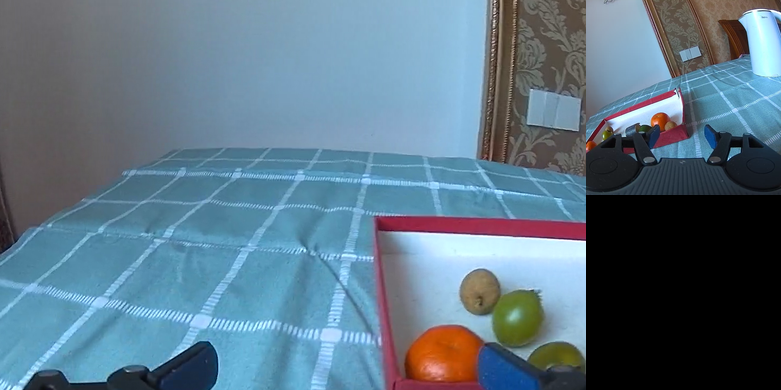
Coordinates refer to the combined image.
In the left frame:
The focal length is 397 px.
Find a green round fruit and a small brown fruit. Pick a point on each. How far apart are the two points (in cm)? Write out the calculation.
Green round fruit: pixel (516, 319), depth ≈ 22.5 cm
Small brown fruit: pixel (478, 292), depth ≈ 26.2 cm
Gap across the image ≈ 2.0 cm
Depth gap = 26.2 - 22.5 = 3.7 cm
Distance = sqrt(gap across the image^2 + depth gap^2) = sqrt(2.0^2 + 3.7^2) = 4.2 cm
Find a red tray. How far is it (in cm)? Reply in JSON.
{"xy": [519, 227], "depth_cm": 33.8}
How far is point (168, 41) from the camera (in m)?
0.72
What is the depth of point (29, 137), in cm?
72.6
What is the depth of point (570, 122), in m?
0.87
